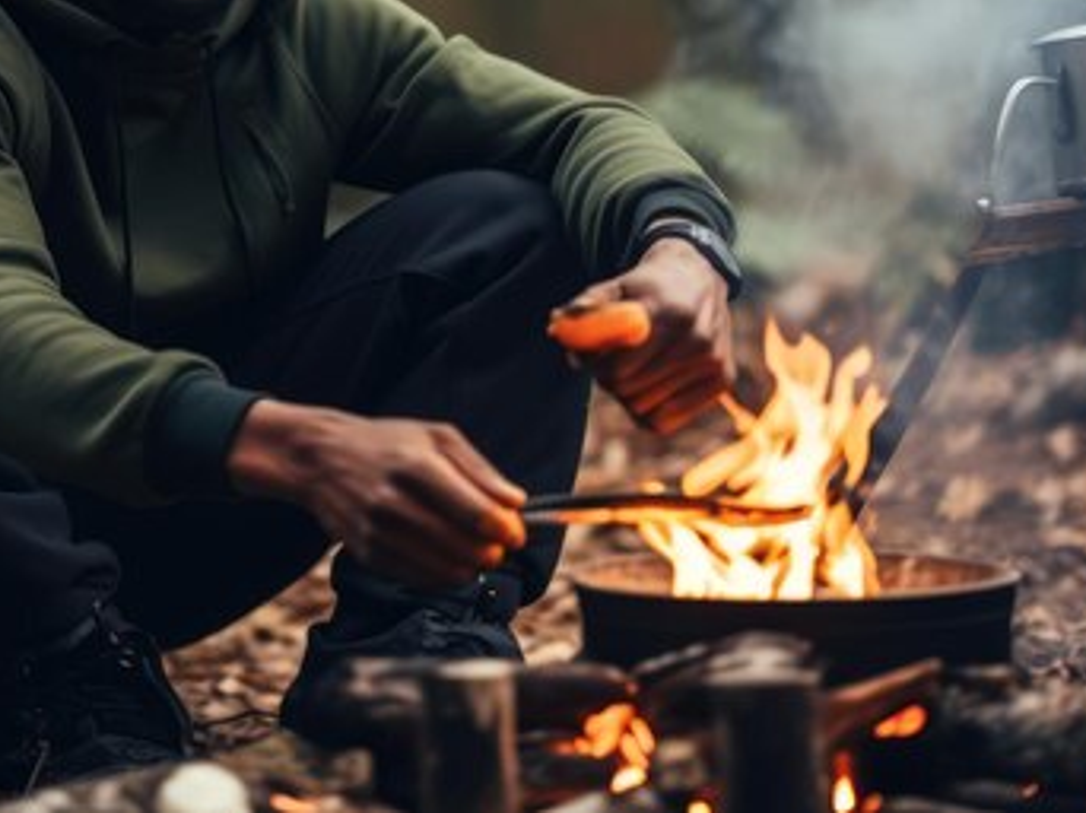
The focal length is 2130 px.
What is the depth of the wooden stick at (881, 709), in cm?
229.9
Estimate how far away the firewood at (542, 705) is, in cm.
231.6
